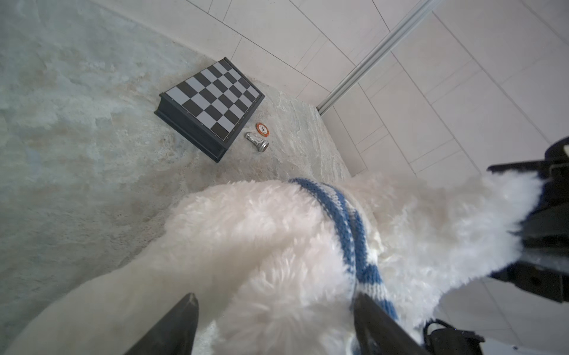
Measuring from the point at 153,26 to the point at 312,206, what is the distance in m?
0.550

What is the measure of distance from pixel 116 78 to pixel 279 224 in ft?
1.216

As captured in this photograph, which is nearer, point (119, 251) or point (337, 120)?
point (119, 251)

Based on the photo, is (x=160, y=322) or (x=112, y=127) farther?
(x=112, y=127)

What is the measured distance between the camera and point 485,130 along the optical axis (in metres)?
0.556

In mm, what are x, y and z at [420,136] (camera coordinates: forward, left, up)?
(659, -484, 164)

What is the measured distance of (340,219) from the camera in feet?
0.363

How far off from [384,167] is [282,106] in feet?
1.415

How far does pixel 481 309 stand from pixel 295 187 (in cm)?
80.3

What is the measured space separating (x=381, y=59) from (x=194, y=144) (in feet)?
2.479

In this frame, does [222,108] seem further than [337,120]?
No

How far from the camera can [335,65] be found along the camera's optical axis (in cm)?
72.5

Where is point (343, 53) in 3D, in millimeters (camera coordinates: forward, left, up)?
(693, -242, 444)

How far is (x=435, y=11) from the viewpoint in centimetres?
62.2

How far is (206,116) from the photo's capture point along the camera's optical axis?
34.9 cm

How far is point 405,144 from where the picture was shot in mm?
688

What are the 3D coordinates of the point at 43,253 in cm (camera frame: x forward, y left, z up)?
(18.4, 21.5, -5.6)

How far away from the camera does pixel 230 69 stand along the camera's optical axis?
1.544 ft

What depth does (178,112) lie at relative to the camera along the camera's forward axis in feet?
1.041

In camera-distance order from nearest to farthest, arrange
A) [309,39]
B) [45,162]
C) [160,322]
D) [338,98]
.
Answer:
1. [160,322]
2. [45,162]
3. [309,39]
4. [338,98]

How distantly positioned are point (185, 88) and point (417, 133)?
2.331 ft

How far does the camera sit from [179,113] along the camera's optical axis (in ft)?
1.063

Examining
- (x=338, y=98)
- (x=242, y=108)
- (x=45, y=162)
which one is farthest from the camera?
(x=338, y=98)
